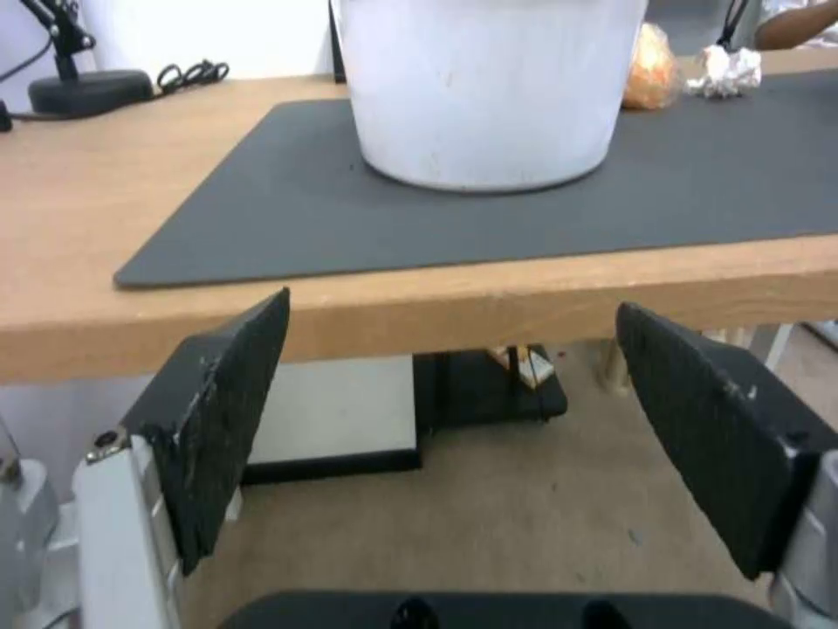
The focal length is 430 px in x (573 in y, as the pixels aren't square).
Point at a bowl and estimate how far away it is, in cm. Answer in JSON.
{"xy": [484, 91], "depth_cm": 23.2}
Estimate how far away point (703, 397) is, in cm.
9.0
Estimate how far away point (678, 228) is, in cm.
22.0
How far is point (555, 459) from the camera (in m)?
1.18
